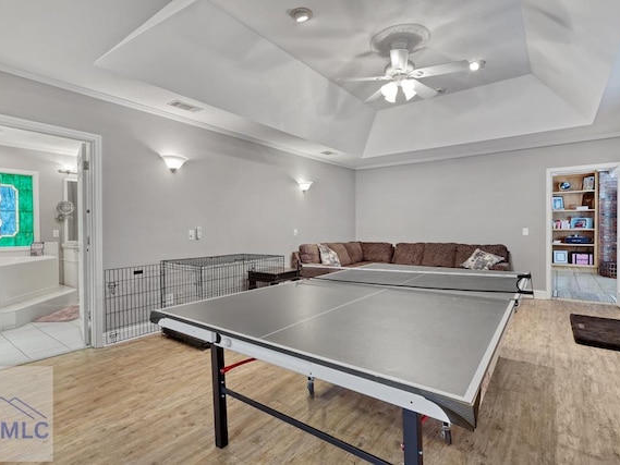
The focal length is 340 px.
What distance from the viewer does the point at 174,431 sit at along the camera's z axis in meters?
2.02

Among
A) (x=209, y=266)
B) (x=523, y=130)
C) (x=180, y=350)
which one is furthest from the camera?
(x=523, y=130)

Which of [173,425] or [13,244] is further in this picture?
[13,244]

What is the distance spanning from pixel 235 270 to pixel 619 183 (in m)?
5.56

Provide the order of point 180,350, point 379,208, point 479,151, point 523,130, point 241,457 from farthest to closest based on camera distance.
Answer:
point 379,208, point 479,151, point 523,130, point 180,350, point 241,457

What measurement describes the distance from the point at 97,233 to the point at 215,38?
7.11 feet

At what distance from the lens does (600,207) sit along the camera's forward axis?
7.86 m

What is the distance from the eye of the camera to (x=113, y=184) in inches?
135

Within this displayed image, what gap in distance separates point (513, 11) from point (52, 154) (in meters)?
6.93

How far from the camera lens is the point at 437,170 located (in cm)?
653

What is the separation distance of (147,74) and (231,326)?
2592mm

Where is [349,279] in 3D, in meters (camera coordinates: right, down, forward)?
(0.33, 0.39, 2.82)

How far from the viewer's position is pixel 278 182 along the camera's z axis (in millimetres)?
5443

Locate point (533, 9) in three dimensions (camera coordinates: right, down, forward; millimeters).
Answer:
(1796, -1798, 2745)

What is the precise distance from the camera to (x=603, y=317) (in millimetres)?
4371

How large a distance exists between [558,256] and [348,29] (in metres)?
8.38

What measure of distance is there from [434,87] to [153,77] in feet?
11.6

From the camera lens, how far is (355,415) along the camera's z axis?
7.21 feet

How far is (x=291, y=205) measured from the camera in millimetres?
5721

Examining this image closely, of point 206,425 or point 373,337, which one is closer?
point 373,337

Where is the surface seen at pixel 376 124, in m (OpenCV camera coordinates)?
(1.14, -1.86, 5.81)

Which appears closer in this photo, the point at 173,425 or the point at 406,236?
the point at 173,425

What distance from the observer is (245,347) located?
53.3 inches
